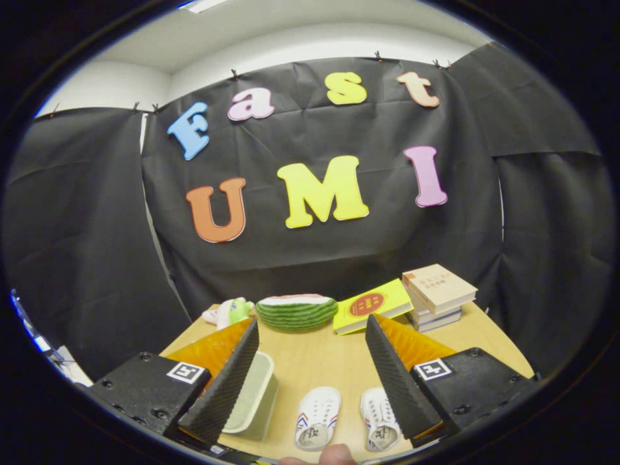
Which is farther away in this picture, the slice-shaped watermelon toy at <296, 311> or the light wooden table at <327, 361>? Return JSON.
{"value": "slice-shaped watermelon toy"}
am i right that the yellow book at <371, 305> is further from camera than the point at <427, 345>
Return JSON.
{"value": true}
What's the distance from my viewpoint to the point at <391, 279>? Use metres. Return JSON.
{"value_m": 0.864}
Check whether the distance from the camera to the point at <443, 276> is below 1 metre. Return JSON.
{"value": true}
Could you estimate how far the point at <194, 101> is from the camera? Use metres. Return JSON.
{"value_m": 0.767}
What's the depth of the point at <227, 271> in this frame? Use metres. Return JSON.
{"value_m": 0.895}
